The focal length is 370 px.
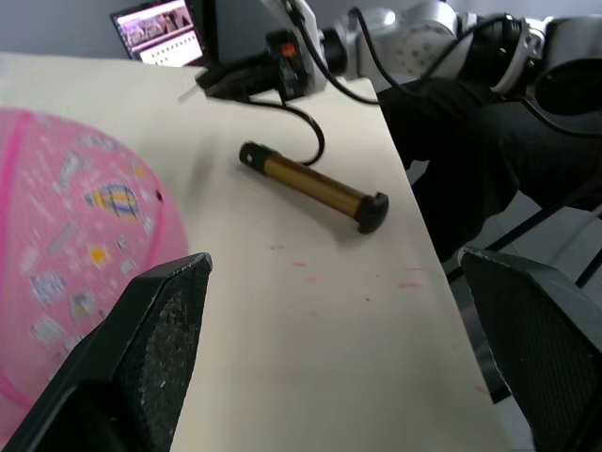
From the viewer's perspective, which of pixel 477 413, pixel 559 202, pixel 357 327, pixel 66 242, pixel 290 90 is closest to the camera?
pixel 66 242

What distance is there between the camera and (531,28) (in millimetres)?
313

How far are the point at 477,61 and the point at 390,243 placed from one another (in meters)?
0.181

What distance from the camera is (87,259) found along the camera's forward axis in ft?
0.464

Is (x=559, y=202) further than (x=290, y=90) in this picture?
Yes

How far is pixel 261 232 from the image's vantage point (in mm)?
355

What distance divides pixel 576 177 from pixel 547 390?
900 mm

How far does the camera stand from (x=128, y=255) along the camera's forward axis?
15.6cm

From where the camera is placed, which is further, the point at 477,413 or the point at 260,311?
the point at 260,311

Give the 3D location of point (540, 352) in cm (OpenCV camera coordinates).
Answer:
(4.6, 2.5, 7.0)

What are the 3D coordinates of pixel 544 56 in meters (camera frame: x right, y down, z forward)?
(0.209, -0.142, 0.312)

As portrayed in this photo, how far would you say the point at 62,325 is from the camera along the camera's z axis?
135mm

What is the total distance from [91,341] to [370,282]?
0.276m

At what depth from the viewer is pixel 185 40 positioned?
101.3cm

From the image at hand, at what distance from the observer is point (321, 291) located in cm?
30.7

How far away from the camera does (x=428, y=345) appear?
276mm

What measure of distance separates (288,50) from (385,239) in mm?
194

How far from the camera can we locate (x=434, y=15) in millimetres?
315

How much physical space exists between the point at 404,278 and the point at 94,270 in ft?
0.828

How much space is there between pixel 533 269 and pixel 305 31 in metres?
0.282

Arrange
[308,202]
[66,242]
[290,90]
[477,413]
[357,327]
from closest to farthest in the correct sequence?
[66,242]
[477,413]
[357,327]
[290,90]
[308,202]

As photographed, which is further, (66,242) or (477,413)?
(477,413)

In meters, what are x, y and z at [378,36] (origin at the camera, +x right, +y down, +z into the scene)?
(0.071, -0.171, 0.335)
